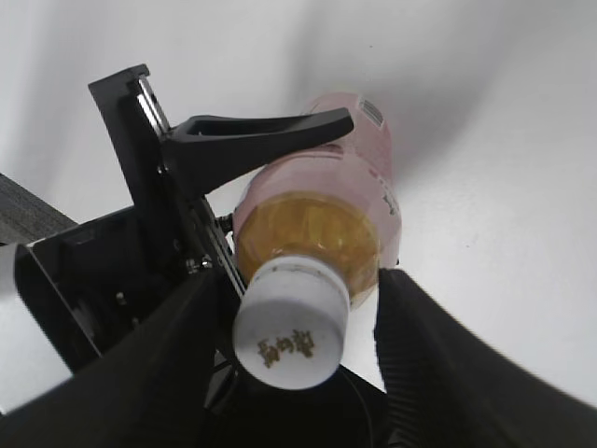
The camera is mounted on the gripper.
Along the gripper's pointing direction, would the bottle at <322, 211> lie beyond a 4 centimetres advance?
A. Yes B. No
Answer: B
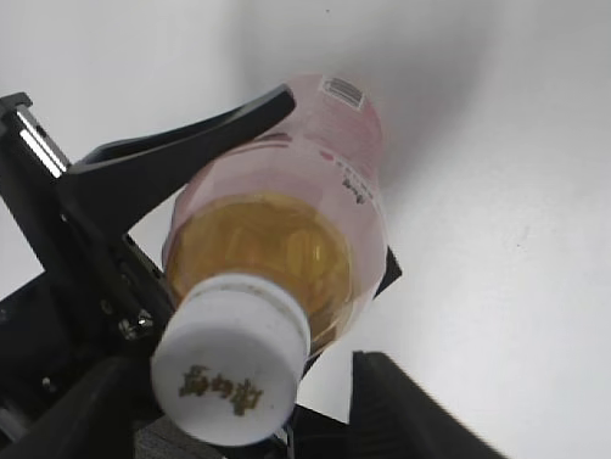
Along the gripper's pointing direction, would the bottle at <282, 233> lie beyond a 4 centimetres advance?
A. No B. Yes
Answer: A
